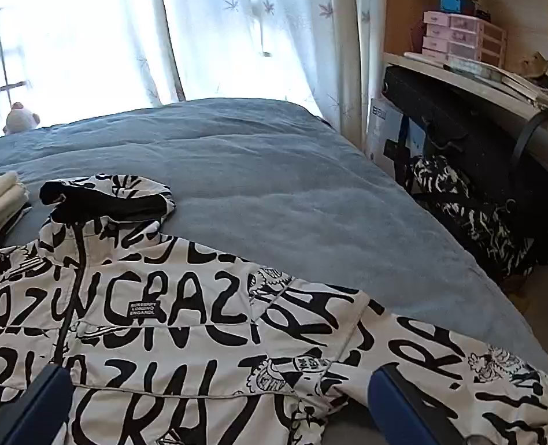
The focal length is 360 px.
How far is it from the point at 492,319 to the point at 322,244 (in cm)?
29.8

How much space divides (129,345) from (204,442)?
159mm

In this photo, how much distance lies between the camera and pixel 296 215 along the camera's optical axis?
2.107 ft

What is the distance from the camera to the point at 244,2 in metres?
1.097

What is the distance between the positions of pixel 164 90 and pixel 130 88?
0.428 feet

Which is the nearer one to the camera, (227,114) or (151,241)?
(151,241)

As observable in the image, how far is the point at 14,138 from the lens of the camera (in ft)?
3.299

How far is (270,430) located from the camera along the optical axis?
0.942 ft

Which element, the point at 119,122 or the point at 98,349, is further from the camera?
the point at 119,122

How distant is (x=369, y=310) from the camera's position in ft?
1.435

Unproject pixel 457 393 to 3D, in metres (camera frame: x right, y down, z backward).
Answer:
(0.201, 0.169, -0.306)

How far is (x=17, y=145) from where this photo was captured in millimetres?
954

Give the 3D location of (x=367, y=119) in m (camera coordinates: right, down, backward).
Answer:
(0.379, -0.409, -1.338)

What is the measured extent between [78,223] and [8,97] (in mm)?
1134

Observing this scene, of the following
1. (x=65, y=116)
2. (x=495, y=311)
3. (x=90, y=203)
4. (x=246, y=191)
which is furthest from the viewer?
(x=65, y=116)

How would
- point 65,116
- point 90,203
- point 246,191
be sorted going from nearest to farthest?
point 90,203 < point 246,191 < point 65,116

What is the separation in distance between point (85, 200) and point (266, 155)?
0.437 meters

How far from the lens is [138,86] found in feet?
3.960

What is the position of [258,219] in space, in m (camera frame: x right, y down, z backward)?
(-0.028, -0.005, -0.627)

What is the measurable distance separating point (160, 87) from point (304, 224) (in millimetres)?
925

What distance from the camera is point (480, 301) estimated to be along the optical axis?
1.535ft

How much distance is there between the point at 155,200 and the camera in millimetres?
616

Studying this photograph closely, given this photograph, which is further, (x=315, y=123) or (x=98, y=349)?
(x=315, y=123)
